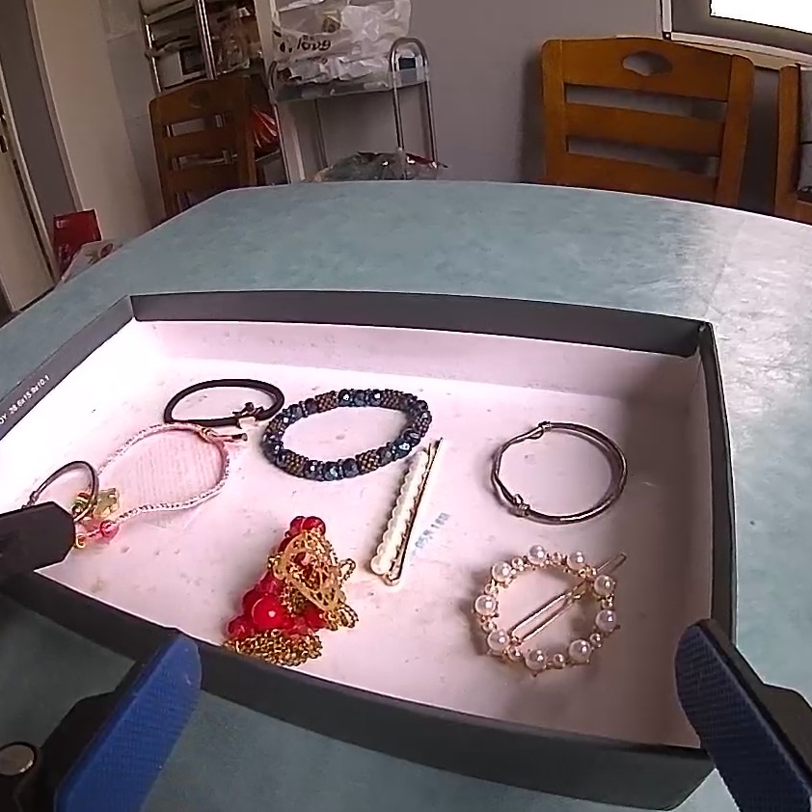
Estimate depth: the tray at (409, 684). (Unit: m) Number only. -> 0.154
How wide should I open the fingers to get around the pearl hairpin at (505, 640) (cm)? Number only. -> 4.1
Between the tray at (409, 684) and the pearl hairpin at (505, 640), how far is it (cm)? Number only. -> 2.9
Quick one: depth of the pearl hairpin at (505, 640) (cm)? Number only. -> 15.4
